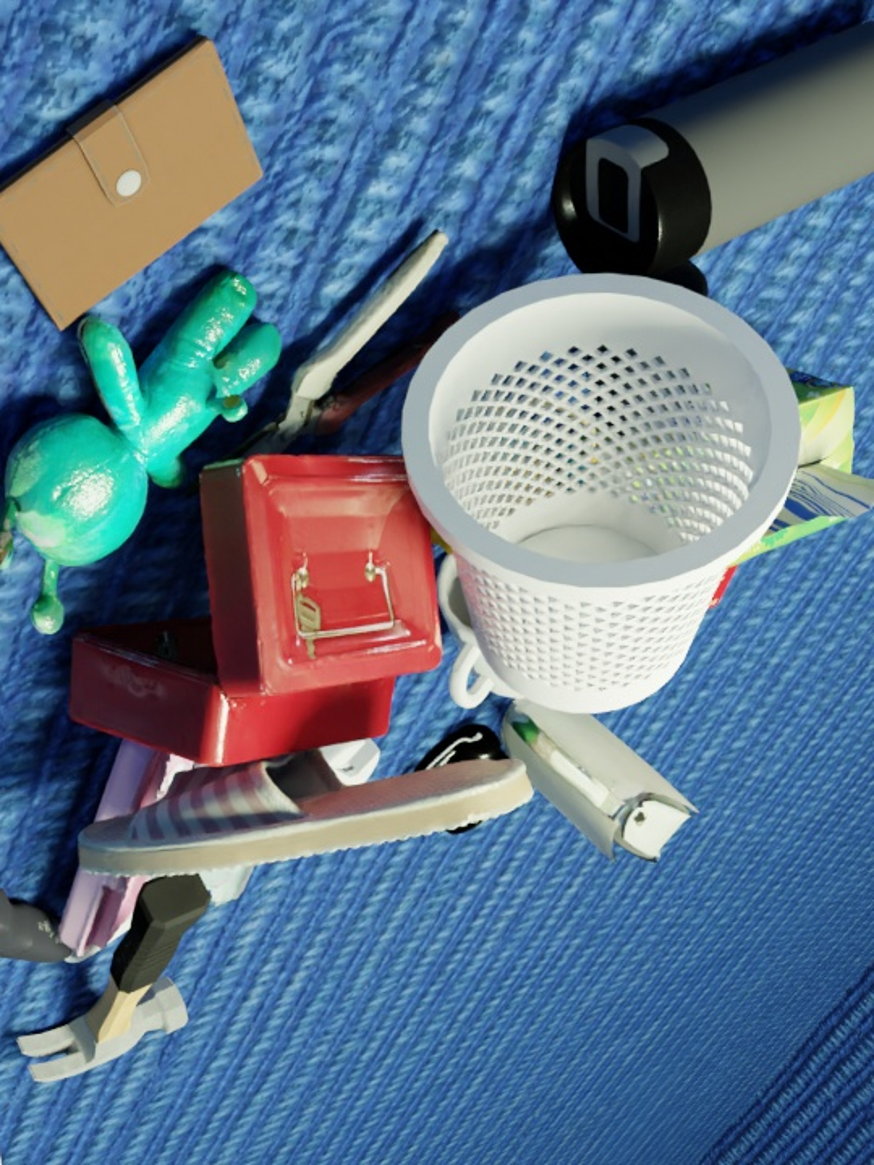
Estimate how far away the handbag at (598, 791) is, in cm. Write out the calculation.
Edges: (510, 704), (664, 846)
Real size across the line of sight ≈ 16.7 cm
Apparent size = √((664 − 510)² + (846 − 704)²) = 209 px
Focal length ≈ 1490 px
Depth = focal length × real size / apparent size = 1490 × 16.7 / 209 = 119.1 cm
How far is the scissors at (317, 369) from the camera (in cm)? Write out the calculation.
Edges: (443, 231), (213, 468)
Real size across the line of sight ≈ 17.8 cm
Apparent size = √((443 − 213)² + (468 − 231)²) = 330 px
Depth = focal length × real size / apparent size = 1490 × 17.8 / 330 = 80.4 cm
